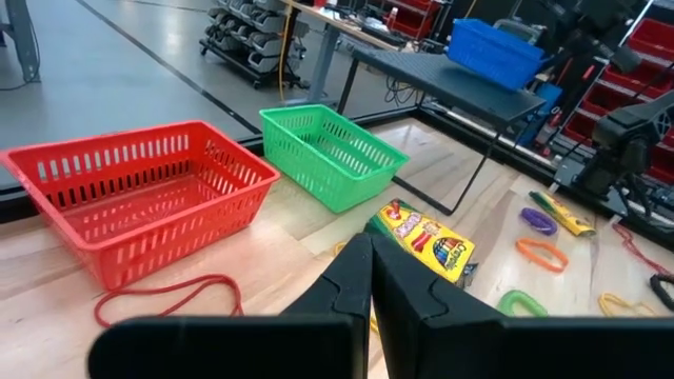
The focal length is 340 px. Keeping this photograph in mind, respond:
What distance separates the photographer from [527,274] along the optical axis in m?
0.38

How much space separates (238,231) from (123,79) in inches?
103.01

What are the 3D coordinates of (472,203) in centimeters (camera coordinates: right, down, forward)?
(18.9, 1.6, 48.6)

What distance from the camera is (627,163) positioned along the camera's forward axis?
55.7 centimetres

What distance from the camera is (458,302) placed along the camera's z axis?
6.2 centimetres

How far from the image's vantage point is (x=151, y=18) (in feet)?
12.05

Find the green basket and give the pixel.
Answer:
[332,153]

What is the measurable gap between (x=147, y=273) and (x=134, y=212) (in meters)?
0.07

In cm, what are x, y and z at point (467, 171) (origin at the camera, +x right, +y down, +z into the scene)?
(21.8, -3.7, 58.4)

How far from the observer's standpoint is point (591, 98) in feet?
11.54

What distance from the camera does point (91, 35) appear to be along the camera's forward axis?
2832 millimetres

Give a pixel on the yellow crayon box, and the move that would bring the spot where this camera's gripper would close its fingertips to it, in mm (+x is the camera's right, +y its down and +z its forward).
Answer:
[429, 239], offset (78, 27, 225)

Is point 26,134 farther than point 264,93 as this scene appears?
No

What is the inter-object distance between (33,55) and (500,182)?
2.57 meters

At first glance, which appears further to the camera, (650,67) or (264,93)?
(650,67)

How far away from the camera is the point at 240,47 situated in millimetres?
3041

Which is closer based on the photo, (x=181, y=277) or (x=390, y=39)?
(x=181, y=277)

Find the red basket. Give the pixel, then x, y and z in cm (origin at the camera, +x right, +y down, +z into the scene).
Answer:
[138, 195], at (-17.7, 0.2, 29.8)

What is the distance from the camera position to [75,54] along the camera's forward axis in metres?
2.44

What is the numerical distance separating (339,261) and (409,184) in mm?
402
